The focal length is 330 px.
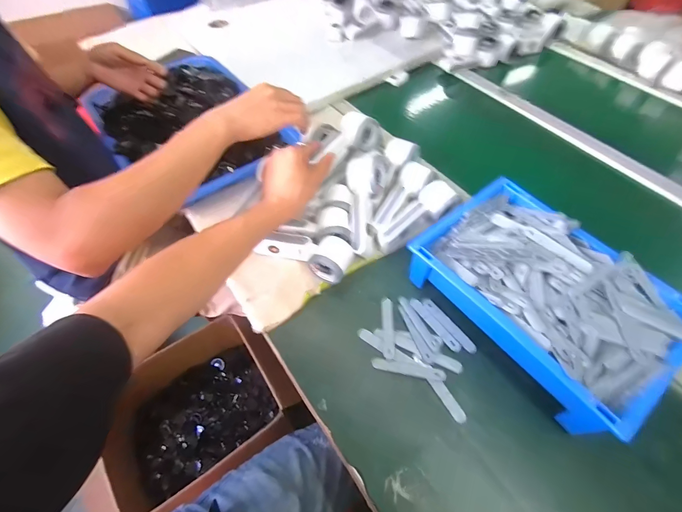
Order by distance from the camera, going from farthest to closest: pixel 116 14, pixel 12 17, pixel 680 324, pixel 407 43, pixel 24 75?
pixel 116 14 > pixel 12 17 > pixel 407 43 > pixel 24 75 > pixel 680 324

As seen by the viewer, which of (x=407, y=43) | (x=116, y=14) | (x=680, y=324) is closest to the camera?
(x=680, y=324)

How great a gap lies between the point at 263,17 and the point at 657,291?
1167 millimetres

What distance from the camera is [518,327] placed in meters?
0.403

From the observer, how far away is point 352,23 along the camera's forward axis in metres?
0.909

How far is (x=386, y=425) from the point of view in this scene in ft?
1.363

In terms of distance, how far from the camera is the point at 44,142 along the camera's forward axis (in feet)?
1.616

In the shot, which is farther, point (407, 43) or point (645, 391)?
point (407, 43)

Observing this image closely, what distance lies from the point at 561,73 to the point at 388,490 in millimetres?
1227

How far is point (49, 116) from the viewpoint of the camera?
53.2cm

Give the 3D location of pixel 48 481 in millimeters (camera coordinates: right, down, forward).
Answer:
(-215, 166, 246)

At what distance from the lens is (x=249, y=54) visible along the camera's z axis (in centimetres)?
101.7

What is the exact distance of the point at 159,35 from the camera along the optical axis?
2.989 feet

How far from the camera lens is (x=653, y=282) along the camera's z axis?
0.421 metres

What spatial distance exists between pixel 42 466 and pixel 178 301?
166mm

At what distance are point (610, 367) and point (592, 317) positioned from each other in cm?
5.8

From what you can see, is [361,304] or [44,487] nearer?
[44,487]

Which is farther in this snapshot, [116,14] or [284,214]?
[116,14]

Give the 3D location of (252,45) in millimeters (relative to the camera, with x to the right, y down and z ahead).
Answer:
(-272, -646, 1020)

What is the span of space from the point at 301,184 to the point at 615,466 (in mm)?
528

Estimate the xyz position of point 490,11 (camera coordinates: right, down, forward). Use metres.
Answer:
(0.423, -0.690, 0.943)

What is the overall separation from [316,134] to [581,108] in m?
0.906

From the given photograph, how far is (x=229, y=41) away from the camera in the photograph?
100.1 centimetres
